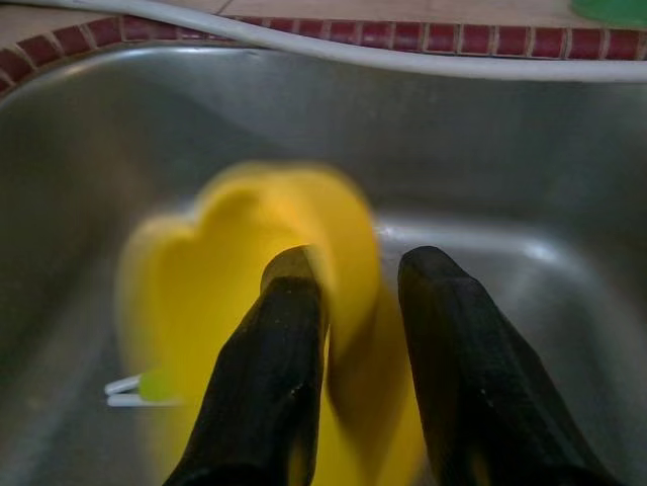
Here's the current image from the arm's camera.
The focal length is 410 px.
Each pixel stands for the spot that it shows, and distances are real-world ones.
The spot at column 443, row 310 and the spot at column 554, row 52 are 0.211 m apart.
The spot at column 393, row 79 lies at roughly 0.231 m from the camera.
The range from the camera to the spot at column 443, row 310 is 0.068 m.
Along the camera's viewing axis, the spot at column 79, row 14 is 0.260 m out.
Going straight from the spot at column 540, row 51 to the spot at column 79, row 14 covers 0.283 m.
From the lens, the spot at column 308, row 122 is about 0.259 m away.
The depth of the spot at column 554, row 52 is 0.214 m.
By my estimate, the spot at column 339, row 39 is 0.226 m from the camera.
